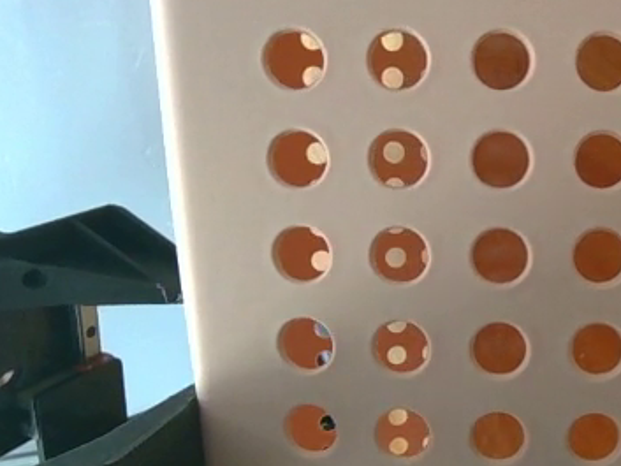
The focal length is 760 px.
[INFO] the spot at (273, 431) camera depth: 4.6 inches
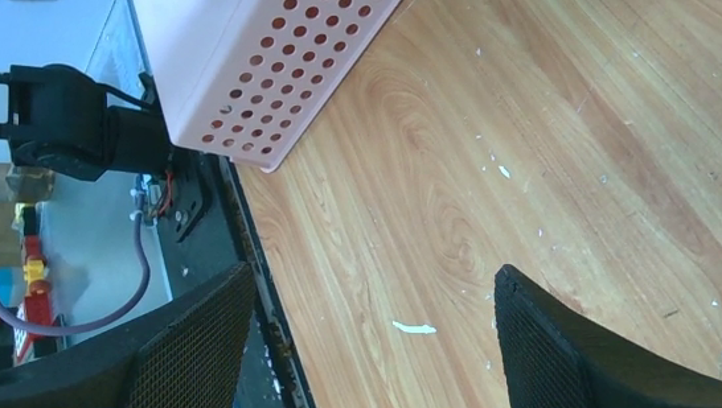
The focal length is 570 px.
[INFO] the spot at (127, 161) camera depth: 21.4 inches
